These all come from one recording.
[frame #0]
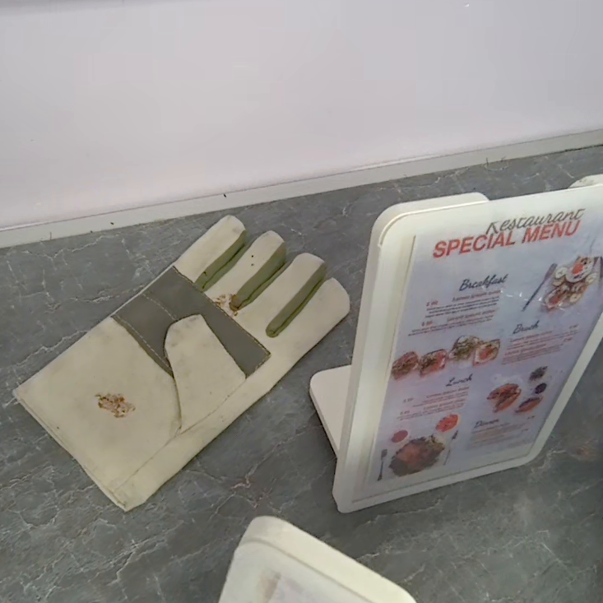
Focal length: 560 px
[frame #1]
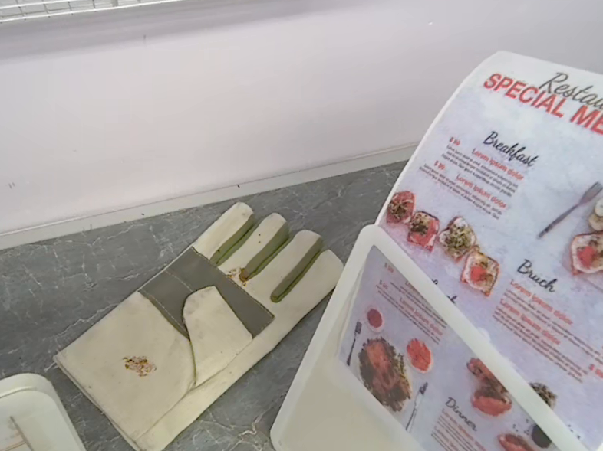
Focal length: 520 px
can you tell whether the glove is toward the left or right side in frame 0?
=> left
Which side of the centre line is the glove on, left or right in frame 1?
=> left
